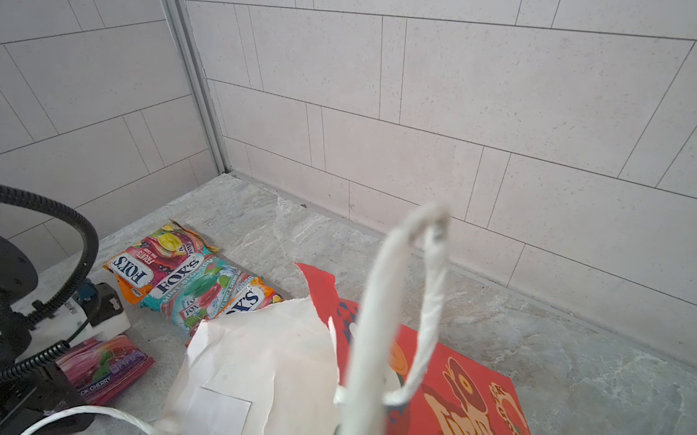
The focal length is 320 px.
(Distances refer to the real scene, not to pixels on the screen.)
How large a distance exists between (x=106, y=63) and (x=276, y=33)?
1.074 feet

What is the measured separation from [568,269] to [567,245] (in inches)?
1.51

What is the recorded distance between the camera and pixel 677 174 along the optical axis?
1.142 ft

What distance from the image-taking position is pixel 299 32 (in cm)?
56.1

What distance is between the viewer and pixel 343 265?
553mm

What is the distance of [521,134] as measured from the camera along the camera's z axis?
0.426m

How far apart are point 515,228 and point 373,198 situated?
0.258 metres

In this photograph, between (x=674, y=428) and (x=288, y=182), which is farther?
(x=288, y=182)

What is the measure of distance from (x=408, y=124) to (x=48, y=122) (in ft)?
2.044

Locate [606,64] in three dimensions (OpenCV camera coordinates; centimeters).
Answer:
(27.1, -14.8, 35.0)

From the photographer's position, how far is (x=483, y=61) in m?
0.417

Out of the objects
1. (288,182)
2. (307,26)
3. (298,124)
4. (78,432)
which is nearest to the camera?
(78,432)

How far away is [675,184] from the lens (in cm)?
35.3

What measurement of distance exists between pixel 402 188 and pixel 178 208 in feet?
1.611

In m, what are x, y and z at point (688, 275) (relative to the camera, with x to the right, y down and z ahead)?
(0.418, 0.067, 0.375)

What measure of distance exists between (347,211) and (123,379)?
1.512ft

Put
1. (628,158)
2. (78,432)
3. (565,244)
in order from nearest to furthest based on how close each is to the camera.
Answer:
(78,432) → (628,158) → (565,244)

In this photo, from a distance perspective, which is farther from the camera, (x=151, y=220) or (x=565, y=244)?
(x=151, y=220)

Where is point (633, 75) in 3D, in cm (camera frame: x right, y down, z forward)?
(29.3, -13.4, 34.1)

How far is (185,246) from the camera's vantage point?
56.1cm

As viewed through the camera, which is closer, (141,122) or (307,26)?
(307,26)

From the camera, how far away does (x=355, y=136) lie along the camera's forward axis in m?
0.587

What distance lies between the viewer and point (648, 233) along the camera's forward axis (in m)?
0.383
